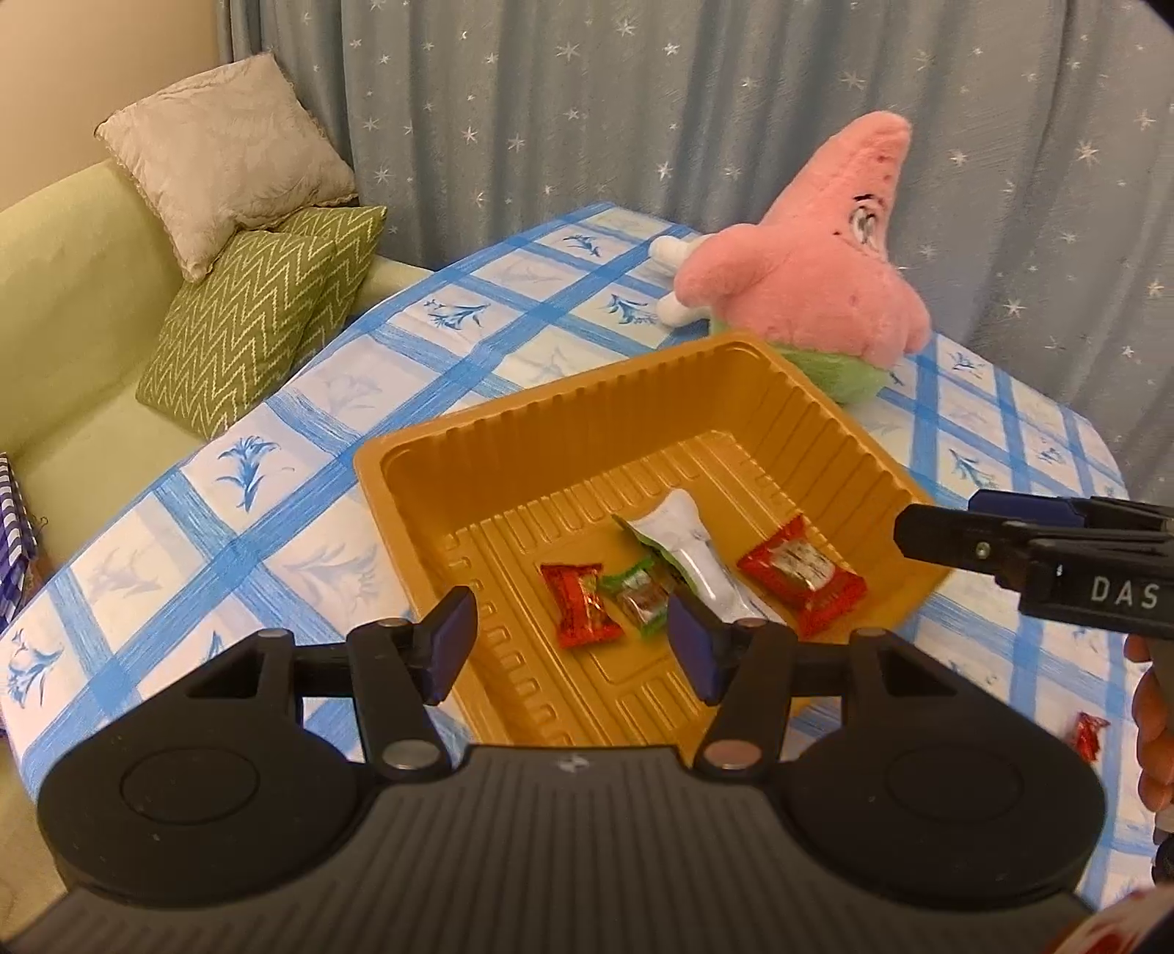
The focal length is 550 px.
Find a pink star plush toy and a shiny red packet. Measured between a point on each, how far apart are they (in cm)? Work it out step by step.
Pink star plush toy: pixel (808, 279), depth ~ 33.5 cm
Shiny red packet: pixel (585, 621), depth ~ 26.7 cm
Gap in the image plane ~ 25.7 cm
Depth gap = 33.5 - 26.7 = 6.8 cm
Distance = sqrt(gap in the image plane**2 + depth gap**2) = sqrt(25.7**2 + 6.8**2) = 26.6 cm
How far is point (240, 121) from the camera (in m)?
0.76
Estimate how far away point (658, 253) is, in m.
0.54
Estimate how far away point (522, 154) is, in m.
0.79
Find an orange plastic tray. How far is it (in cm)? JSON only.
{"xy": [483, 494], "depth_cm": 31.1}
